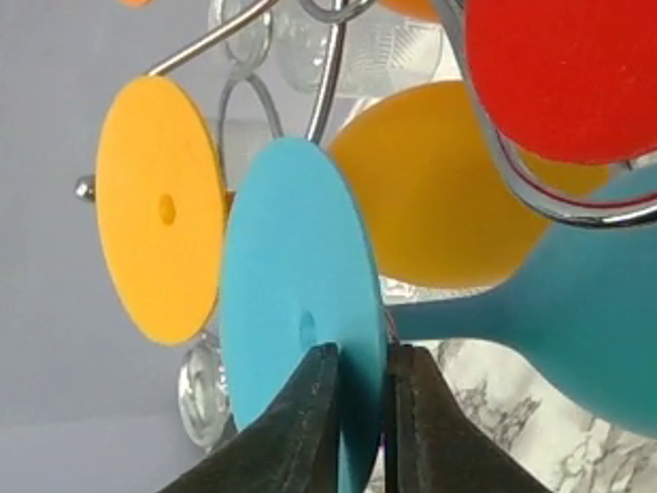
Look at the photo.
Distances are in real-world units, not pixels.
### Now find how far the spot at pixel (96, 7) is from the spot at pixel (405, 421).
Around 592 mm

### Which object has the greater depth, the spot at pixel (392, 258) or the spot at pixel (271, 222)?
The spot at pixel (392, 258)

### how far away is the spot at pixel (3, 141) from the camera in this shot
Around 706 mm

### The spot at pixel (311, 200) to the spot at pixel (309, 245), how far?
Around 8 mm

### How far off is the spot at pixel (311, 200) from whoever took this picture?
Around 153 mm

